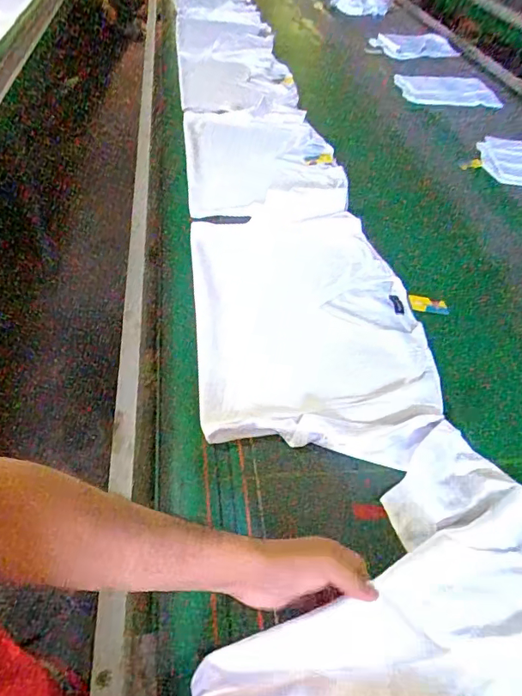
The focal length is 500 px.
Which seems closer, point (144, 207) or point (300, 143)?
point (144, 207)

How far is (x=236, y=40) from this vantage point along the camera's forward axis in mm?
1980

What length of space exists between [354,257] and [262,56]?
1182mm

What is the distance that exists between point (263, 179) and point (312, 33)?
147.4cm

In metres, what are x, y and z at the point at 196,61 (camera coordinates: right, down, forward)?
(-0.220, -0.973, 1.693)

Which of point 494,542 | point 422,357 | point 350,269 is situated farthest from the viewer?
point 350,269

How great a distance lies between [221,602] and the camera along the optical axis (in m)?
0.529

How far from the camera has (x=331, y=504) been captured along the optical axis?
0.606m

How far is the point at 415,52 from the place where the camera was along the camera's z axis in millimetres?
1802

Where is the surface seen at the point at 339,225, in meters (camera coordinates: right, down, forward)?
(0.159, -0.247, 1.006)

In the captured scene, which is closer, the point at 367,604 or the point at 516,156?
the point at 367,604

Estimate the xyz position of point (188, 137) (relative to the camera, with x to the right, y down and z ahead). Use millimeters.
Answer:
(-199, -576, 1367)

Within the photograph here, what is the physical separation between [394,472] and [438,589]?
0.489 feet

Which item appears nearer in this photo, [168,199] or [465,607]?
[465,607]

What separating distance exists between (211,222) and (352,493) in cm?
63.1

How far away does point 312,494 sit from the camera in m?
0.615

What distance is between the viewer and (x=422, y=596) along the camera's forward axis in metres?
0.515

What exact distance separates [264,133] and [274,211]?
424 mm

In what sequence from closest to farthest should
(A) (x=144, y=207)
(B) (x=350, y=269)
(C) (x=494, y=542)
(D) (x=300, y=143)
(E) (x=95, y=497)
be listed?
(E) (x=95, y=497), (C) (x=494, y=542), (B) (x=350, y=269), (A) (x=144, y=207), (D) (x=300, y=143)

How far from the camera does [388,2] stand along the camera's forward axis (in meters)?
2.238

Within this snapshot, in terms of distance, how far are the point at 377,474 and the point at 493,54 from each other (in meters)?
1.510

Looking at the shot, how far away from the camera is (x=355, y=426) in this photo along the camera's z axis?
674mm

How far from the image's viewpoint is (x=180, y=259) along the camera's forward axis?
948 mm
